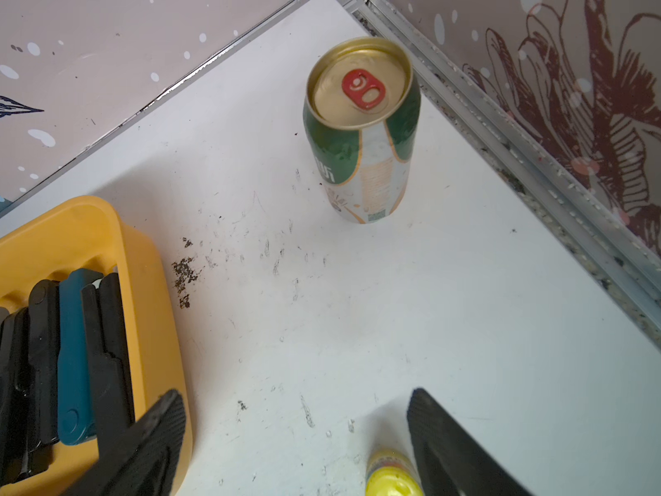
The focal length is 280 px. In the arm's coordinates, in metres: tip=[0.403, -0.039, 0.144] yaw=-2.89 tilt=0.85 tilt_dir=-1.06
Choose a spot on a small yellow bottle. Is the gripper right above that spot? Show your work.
Small yellow bottle: pixel (393, 478)
Going straight down, the gripper lands at: (346, 376)
Error right in the picture ≈ 0.028 m
Error up in the picture ≈ -0.047 m
Picture right, in the arm's axes = (cos(yaw), sin(yaw)) = (cos(-2.89), sin(-2.89)) = (-0.969, -0.249)
Picture up, in the arm's axes = (-sin(yaw), cos(yaw)) = (0.249, -0.969)
Move = error right · picture right + error up · picture up = 0.028 · (-0.969, -0.249) + (-0.047) · (0.249, -0.969) = (-0.039, 0.039) m
Target = tip + move = (0.403, -0.039) + (-0.039, 0.039) = (0.364, 0.000) m
Length of the move = √((-0.039)² + 0.039²) = 0.055 m
Lined up (within 0.02 m)? 0.055 ≥ 0.02, so no
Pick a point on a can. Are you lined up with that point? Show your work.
Can: pixel (362, 102)
Going straight down, the gripper lands at: (346, 376)
Error right in the picture ≈ 0.029 m
Error up in the picture ≈ 0.126 m
Picture right, in the arm's axes = (cos(yaw), sin(yaw)) = (cos(-2.89), sin(-2.89)) = (-0.969, -0.249)
Picture up, in the arm's axes = (-sin(yaw), cos(yaw)) = (0.249, -0.969)
Move = error right · picture right + error up · picture up = 0.029 · (-0.969, -0.249) + 0.126 · (0.249, -0.969) = (0.003, -0.129) m
Target = tip + move = (0.403, -0.039) + (0.003, -0.129) = (0.406, -0.168) m
Length of the move = √(0.003² + (-0.129)²) = 0.129 m
Lined up (within 0.02 m)? 0.129 ≥ 0.02, so no
